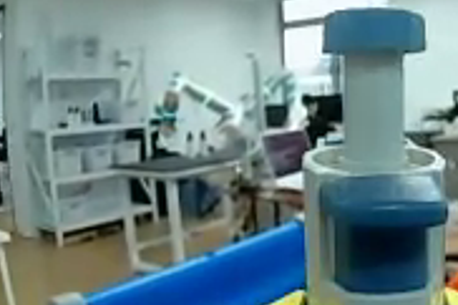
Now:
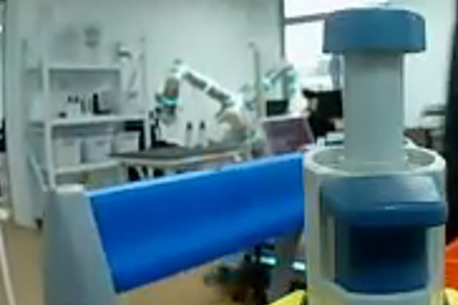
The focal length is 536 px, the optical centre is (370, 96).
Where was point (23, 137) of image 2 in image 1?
[25, 147]
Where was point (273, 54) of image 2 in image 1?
[272, 61]
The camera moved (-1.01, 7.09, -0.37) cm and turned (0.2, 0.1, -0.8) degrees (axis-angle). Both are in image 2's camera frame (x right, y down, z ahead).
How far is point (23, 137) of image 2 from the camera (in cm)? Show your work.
Match in image 1: (25, 147)
Lens distortion: too large to triangulate
Depth: about 414.6 cm
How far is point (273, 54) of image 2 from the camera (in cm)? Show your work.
Match in image 1: (272, 61)
Lens distortion: small
Without the rotation = (272, 61) rotated by (-0.2, -0.1, 0.8) degrees = (272, 61)
Parallax in y = 61 - 54 = 7 px, too small to triangulate
Depth: about 645.1 cm
